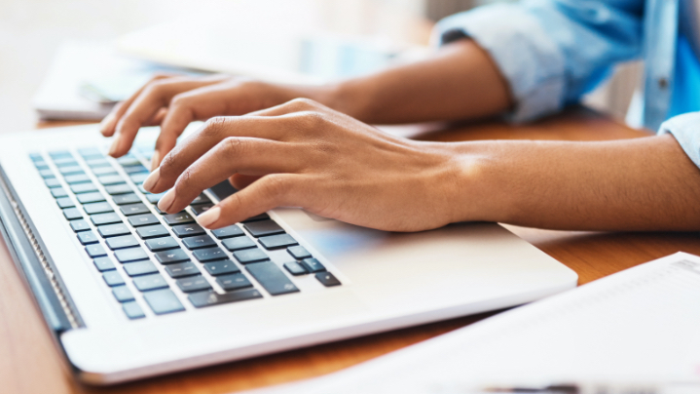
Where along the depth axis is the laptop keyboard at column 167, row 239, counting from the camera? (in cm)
57.6 centimeters.
